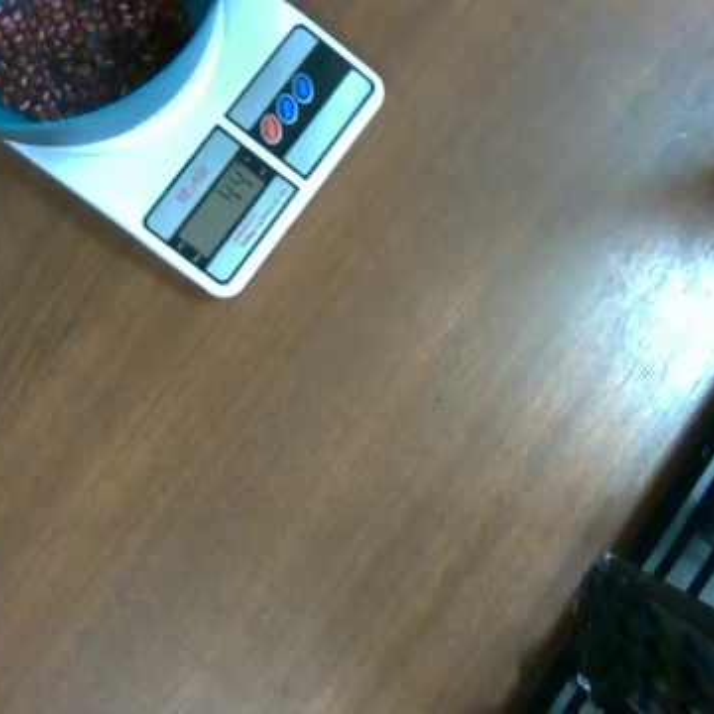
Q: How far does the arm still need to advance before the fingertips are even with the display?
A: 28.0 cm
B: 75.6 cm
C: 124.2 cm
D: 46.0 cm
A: A
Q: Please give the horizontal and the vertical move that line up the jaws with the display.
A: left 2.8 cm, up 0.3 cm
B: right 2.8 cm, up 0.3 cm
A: A
